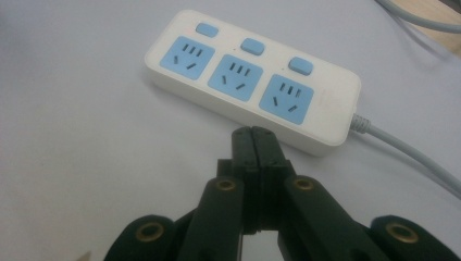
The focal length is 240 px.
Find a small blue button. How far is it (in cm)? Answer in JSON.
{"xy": [251, 46], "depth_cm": 19.4}
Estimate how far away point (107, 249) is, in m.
0.162
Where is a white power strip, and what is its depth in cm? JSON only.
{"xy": [261, 83], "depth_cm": 18.4}
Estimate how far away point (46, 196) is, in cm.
17.3
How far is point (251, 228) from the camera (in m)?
0.082
